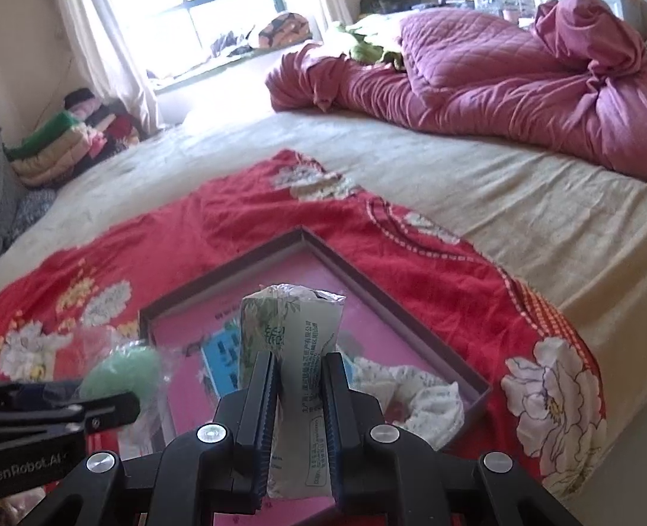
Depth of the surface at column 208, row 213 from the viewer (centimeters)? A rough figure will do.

Roughly 61 centimeters from the viewpoint.

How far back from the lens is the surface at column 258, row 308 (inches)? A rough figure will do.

Around 5 inches.

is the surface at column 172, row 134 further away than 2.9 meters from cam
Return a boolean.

False

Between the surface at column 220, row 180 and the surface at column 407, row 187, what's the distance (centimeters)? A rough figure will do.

roughly 42 centimeters

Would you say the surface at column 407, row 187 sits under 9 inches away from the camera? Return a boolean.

False

